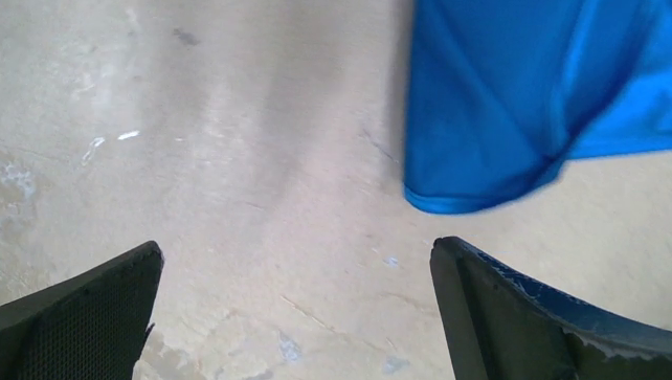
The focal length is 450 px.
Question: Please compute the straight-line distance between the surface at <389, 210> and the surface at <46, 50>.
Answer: 17.4 cm

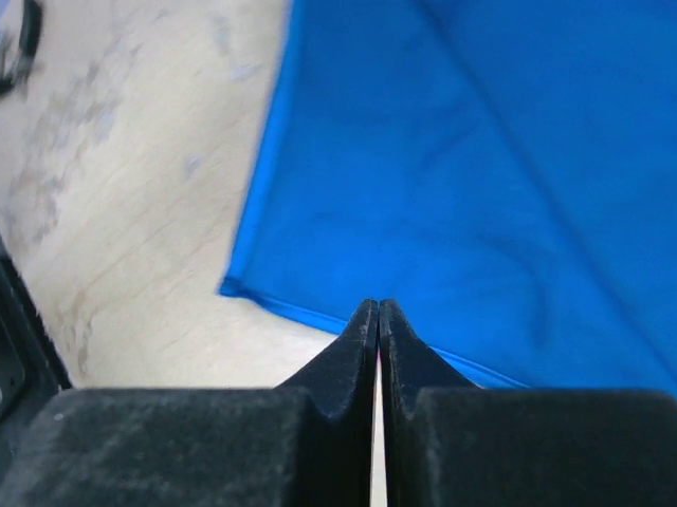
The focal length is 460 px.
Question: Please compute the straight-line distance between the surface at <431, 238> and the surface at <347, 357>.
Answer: 13.5 cm

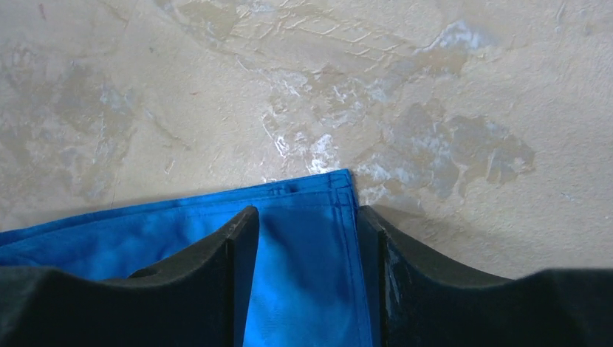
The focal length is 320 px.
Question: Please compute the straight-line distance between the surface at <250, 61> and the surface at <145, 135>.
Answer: 7.9 cm

